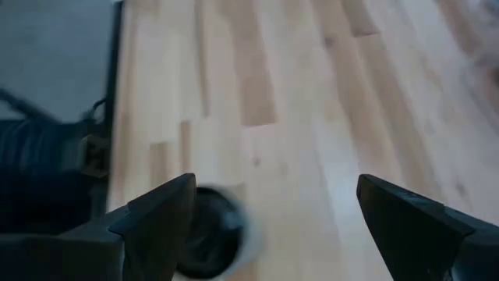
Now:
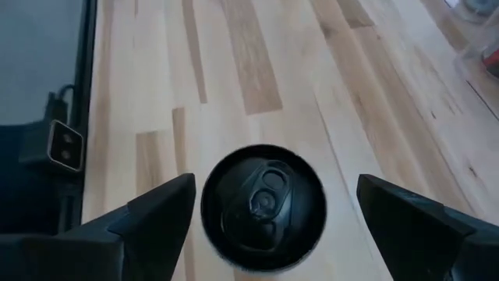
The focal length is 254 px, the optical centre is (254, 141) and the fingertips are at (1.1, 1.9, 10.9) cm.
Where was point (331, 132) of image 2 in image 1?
[321, 146]
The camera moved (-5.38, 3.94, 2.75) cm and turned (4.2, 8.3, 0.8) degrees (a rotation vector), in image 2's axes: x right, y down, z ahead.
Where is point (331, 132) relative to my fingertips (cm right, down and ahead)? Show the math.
Same point in image 1: (321, 146)
Lens distortion: small
With the camera's turn undone = (321, 146) rotated by (-4.2, -8.3, -0.8) degrees = (283, 164)
Disparity in x = 283 - 331 = -48 px
Pixels from centre = 283 - 254 = 29 px
Depth = (focal length * move right - pixels from centre * move ahead) / disparity = (254 * (-5.38) - 29 * 2.75) / (-48) = (-1366.52 - 79.75) / (-48) = -1446.27 / (-48) = 30.1 cm
Right of the camera = (x - centre x) * depth / focal length = (331 - 254) * 30.1 / 254 = 9.1 cm
Down from the camera = (y - centre y) * depth / focal length = (132 - 141) * 30.1 / 254 = -1.1 cm
From the fingertips = (right, down, depth) - fingertips = (9.1, -1.1, 30.1) - (1.1, 1.9, 10.9) = (8.0, -3.0, 19.2) cm
Would closing now pinch that exact spot? no
